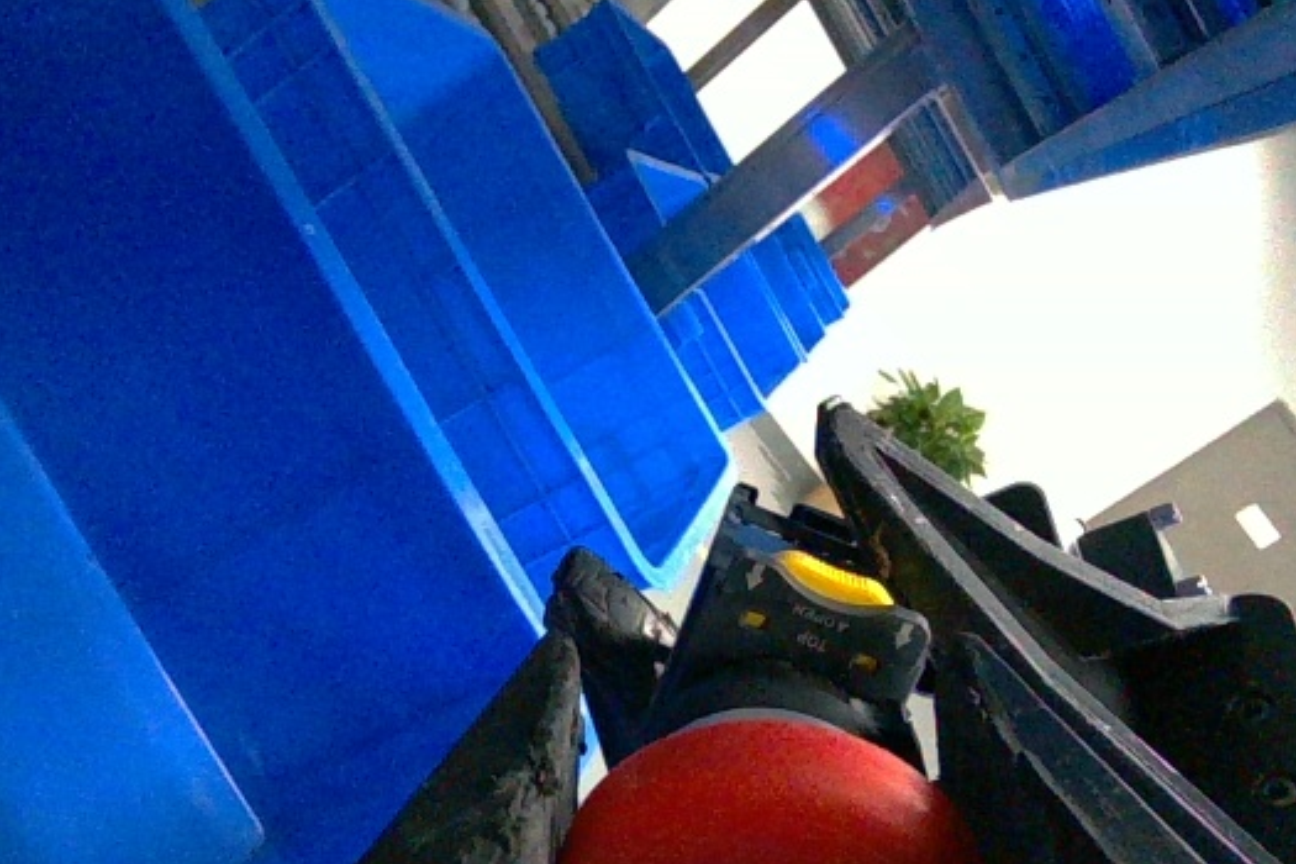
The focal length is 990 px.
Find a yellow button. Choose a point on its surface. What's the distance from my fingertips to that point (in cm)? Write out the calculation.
Where the fingertips would meet: pixel (755, 652), depth ≈ 10.2 cm
Yellow button: pixel (813, 573), depth ≈ 11.5 cm
Ahead = object depth − fingertip depth = 11.5 − 10.2 = 1.3 cm
Right of the fingertips ≈ 0.8 cm
Down from the fingertips ≈ -0.6 cm
Straight-line distance = √(ahead² + right² + down²) = √(1.3² + 0.8² + (-0.6)²) = 1.6 cm
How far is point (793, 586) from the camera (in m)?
0.112
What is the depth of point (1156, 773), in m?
0.129
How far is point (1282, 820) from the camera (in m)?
0.147
